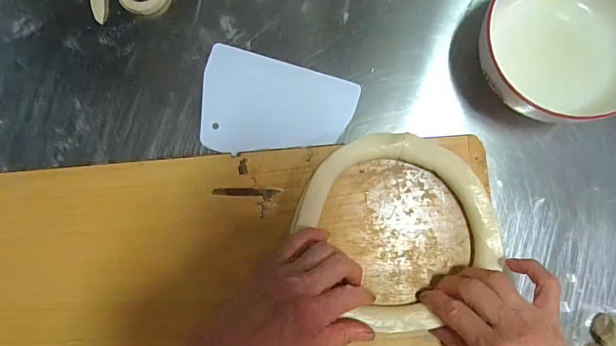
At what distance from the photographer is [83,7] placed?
42.8cm

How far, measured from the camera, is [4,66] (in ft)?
1.402

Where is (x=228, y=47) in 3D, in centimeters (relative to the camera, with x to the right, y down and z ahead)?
(-7.9, -12.6, 41.0)

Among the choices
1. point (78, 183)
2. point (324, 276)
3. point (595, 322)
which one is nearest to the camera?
point (324, 276)

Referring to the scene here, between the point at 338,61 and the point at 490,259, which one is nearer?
the point at 490,259

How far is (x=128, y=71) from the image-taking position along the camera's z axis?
41.5cm

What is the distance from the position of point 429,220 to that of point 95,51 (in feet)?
1.217

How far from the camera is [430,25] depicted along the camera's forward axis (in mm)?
394

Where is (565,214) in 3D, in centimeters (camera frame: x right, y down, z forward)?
(23.4, 3.8, 37.4)

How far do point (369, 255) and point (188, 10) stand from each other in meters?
0.303

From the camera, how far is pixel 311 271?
1.058 feet

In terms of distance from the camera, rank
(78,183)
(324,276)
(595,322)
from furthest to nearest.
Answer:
(78,183) > (595,322) > (324,276)

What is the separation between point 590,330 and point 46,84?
0.562 metres

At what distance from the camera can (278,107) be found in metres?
0.400

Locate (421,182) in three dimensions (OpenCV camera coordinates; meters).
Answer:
(0.105, 0.008, 0.378)

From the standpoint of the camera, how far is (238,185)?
38.6cm

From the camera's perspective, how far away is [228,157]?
15.46 inches

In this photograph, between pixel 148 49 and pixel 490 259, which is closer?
pixel 490 259

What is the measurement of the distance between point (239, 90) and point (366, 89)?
12.3cm

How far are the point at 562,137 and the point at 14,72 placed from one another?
544 millimetres

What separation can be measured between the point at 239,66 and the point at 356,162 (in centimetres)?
15.1

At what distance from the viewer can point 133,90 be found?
41.1 cm
